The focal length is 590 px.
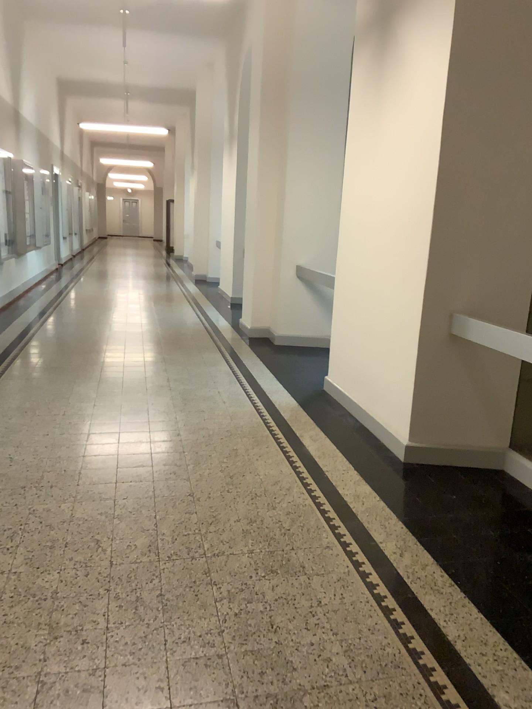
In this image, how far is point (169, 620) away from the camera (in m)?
2.17

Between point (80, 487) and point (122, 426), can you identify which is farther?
point (122, 426)

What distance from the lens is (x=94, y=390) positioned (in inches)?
191

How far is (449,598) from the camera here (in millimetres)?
2367

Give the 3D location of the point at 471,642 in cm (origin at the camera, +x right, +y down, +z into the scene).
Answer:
(73, 104, 212)

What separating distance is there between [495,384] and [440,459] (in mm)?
570

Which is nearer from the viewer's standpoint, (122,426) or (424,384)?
(424,384)

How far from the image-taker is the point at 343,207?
15.2 feet

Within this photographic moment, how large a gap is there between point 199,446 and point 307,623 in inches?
70.4

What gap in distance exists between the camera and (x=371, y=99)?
4328 millimetres

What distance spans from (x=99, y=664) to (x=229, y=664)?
426 mm

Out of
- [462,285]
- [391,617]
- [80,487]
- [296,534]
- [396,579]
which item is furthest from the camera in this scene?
[462,285]

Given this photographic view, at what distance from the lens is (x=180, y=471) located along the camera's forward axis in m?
3.44

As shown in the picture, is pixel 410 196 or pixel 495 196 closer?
pixel 495 196

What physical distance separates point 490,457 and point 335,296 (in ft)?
5.83

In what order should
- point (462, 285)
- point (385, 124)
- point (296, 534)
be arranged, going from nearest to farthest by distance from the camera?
1. point (296, 534)
2. point (462, 285)
3. point (385, 124)

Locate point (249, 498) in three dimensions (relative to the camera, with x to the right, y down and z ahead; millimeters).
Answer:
(-94, 776, 3152)

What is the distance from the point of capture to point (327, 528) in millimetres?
2871

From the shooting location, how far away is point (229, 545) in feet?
8.81

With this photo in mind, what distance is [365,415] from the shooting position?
4.44 metres

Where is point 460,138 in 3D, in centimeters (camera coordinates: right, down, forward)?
(108, -120, 332)

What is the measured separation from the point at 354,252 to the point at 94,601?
3156 millimetres

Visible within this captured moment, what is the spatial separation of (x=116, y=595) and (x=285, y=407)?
2519 mm
